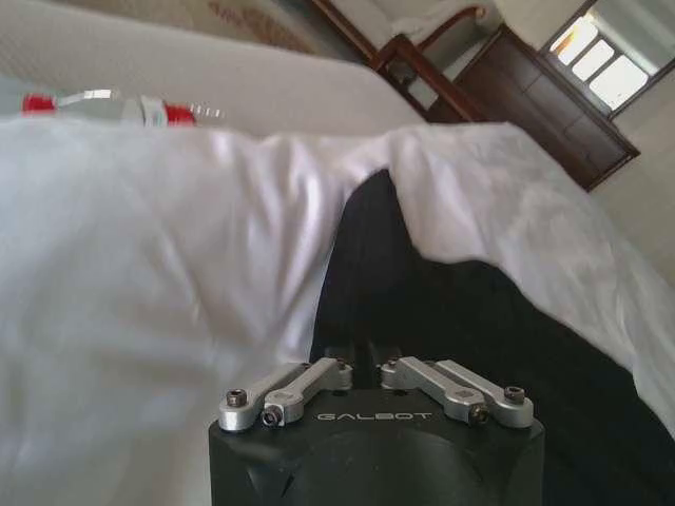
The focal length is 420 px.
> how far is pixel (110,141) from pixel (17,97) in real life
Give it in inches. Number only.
11.6
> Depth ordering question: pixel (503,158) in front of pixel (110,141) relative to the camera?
No
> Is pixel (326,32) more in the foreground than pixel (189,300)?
No
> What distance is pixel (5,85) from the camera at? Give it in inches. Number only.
15.5
